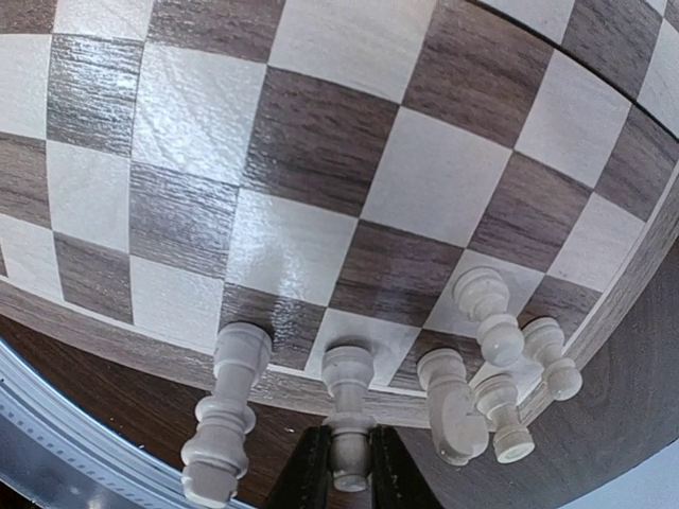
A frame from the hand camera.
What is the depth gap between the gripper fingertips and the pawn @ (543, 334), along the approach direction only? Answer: about 2cm
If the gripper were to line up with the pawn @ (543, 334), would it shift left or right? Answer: right
